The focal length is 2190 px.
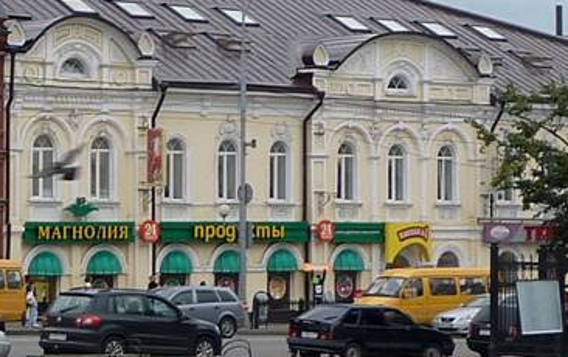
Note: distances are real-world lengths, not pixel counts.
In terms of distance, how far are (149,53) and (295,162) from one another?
7750 millimetres

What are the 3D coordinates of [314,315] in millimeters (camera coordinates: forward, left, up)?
(46123, -630, -2877)

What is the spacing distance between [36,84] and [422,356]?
75.5 feet

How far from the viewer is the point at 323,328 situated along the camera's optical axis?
4545 cm

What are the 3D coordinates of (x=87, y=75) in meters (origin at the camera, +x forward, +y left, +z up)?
(66.32, 5.96, 3.13)

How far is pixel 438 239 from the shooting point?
76394 millimetres

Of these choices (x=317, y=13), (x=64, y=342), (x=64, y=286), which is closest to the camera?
(x=64, y=342)

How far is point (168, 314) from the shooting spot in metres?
43.2

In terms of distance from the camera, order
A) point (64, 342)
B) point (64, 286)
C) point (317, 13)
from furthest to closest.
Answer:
point (317, 13) → point (64, 286) → point (64, 342)

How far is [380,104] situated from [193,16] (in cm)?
698

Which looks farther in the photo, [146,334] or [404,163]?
[404,163]

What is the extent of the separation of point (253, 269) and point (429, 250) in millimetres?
8012

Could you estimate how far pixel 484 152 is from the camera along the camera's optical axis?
77.8 m

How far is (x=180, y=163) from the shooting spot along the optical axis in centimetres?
6938

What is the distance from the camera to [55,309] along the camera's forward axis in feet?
140

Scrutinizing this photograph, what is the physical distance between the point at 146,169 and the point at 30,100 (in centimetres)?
466

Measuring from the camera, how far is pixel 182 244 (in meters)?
69.1

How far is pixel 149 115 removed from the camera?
68034mm

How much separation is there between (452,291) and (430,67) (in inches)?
776

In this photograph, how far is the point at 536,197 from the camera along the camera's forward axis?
49.1 metres

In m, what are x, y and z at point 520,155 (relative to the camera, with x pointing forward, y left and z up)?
(54.50, -5.82, 0.56)

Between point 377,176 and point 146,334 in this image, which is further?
point 377,176

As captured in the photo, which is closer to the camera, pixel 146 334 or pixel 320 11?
pixel 146 334
